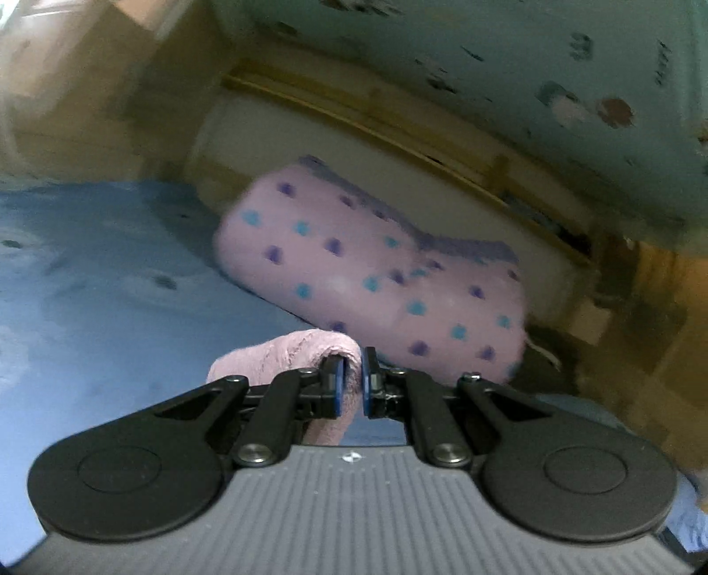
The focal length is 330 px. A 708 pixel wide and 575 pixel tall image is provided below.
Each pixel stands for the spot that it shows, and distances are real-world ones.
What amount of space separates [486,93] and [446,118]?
44.0cm

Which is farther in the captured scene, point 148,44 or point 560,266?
point 560,266

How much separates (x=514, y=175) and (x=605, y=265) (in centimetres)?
61.6

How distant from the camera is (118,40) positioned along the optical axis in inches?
20.27

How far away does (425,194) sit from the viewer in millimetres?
1354

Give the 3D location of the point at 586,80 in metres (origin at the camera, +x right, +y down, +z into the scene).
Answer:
(0.486, -0.412, 0.470)

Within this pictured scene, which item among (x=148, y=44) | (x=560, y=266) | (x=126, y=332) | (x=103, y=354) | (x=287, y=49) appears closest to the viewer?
(x=103, y=354)

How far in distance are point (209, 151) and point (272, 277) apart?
3.003 feet

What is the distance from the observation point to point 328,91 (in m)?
1.23

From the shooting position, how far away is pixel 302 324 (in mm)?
791

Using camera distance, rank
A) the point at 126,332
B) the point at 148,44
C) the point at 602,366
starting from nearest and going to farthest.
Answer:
the point at 126,332 → the point at 148,44 → the point at 602,366

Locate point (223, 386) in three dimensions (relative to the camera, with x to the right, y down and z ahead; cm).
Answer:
(-3.9, 3.3, 9.1)

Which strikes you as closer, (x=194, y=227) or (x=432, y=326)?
(x=432, y=326)

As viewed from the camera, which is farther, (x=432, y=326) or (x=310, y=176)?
(x=310, y=176)

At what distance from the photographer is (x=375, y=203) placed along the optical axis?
3.180 feet

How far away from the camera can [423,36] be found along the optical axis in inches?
26.43

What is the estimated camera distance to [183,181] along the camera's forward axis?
1319 millimetres

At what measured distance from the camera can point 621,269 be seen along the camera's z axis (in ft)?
3.63

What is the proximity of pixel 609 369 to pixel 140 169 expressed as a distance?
77.44 inches

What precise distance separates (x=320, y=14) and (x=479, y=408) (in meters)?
1.07

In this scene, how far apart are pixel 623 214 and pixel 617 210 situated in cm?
4.6

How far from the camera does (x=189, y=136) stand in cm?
120.1

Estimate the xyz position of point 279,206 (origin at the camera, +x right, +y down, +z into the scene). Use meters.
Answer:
(-0.181, -0.171, 0.776)
